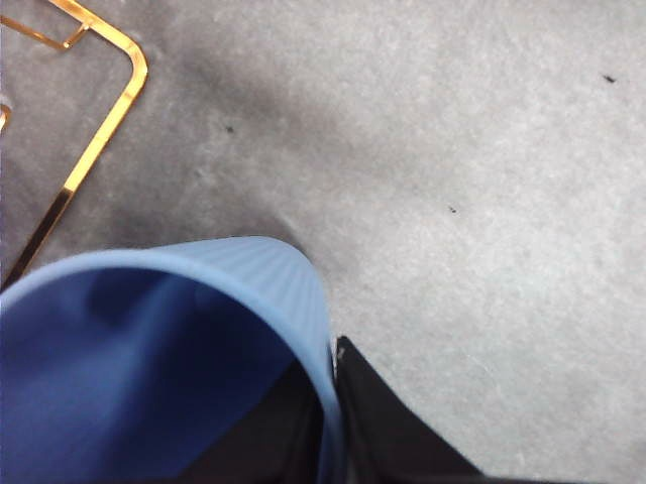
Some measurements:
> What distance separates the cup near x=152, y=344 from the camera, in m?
0.137 meters
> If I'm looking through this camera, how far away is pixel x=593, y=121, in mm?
200 millimeters
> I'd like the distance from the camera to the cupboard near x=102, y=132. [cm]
20.5 centimeters
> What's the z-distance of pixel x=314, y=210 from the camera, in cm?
20.5 centimeters
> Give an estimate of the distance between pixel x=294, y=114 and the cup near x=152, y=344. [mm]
115 millimeters
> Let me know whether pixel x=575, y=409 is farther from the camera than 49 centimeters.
No
